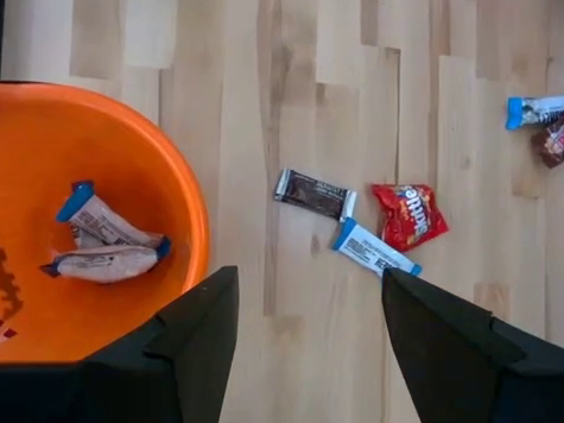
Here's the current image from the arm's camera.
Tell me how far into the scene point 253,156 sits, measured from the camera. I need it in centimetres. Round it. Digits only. 36
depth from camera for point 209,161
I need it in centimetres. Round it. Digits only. 35
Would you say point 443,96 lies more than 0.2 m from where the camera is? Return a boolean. True
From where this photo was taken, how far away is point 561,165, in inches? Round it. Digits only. 17
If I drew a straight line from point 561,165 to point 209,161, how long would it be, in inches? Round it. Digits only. 15
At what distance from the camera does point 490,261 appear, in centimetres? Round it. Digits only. 40
